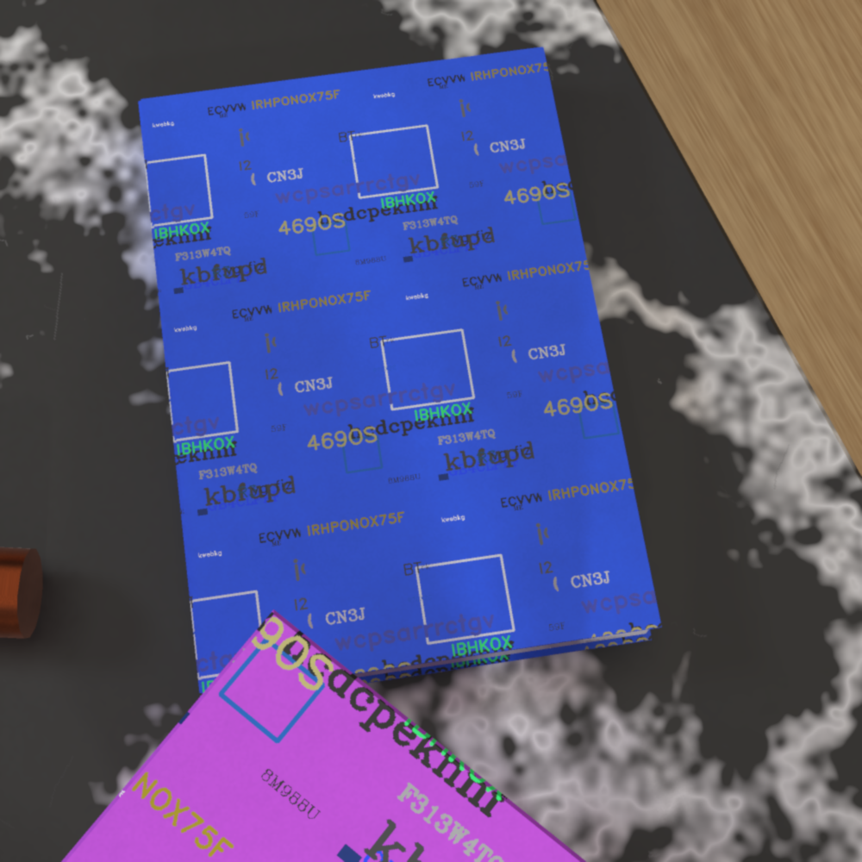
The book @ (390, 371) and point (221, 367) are 5.2 cm apart.
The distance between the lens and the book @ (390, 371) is 45.9 cm.
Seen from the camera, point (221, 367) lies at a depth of 45.9 cm.
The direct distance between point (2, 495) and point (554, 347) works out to 17.8 cm.
